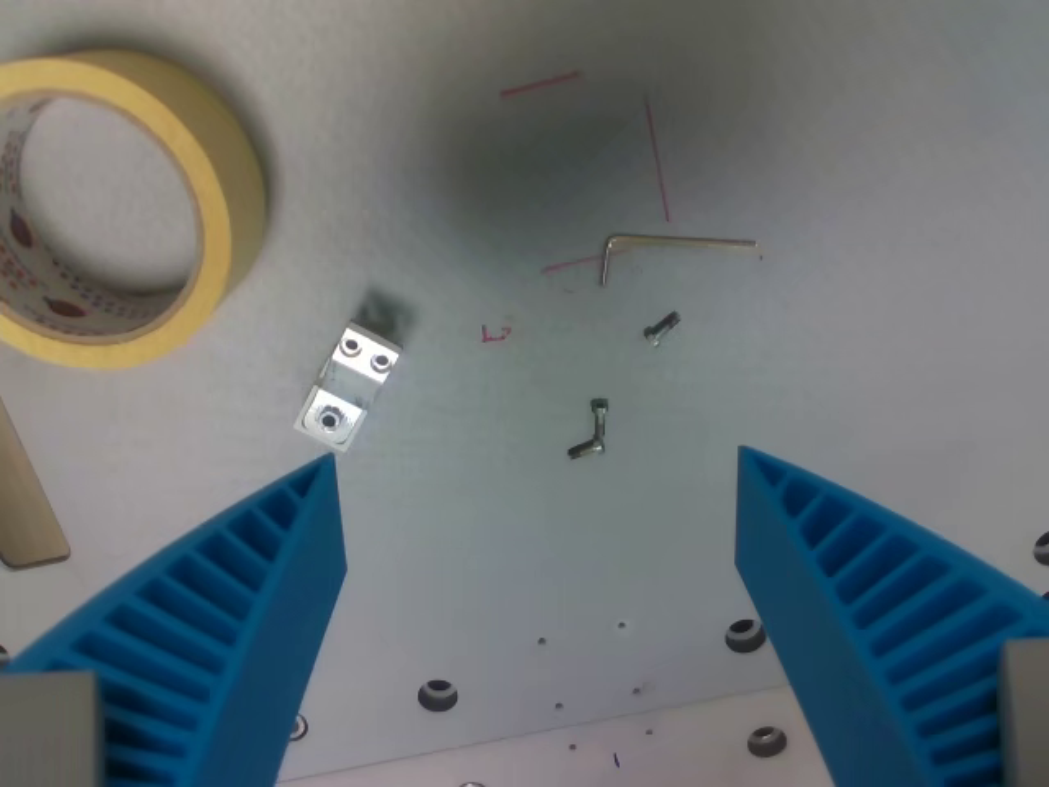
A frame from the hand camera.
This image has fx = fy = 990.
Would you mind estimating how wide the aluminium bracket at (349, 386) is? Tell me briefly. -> That'd be about 2.1 centimeters.
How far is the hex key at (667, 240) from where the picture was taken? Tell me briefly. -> Somewhere near 36.9 centimeters.
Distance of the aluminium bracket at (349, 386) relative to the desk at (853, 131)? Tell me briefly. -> Somewhere around 20.2 centimeters.
